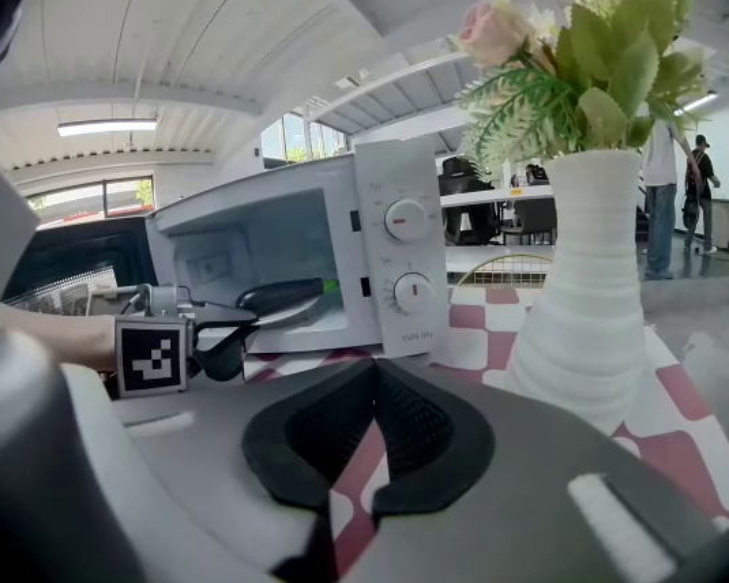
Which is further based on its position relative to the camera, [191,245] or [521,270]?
[521,270]

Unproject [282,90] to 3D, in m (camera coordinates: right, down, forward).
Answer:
(-1.119, -2.514, 1.811)

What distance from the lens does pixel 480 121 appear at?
2.78 inches

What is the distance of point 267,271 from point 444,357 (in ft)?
1.519

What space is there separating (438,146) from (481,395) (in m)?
1.655

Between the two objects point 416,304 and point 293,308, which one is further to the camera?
point 293,308

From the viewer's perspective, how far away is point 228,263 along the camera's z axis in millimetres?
442

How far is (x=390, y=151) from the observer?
0.165 m

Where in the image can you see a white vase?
[585,318]

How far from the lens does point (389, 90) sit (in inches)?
39.64

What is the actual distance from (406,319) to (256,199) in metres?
0.225

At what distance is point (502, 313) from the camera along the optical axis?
312 mm

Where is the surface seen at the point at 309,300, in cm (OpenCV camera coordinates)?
(-8.5, 1.5, 32.0)

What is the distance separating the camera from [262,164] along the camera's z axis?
12.512 feet

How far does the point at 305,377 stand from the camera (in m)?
0.088

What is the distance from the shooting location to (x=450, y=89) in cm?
97.5

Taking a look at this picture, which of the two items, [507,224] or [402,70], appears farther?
[507,224]

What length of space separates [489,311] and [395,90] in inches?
61.95
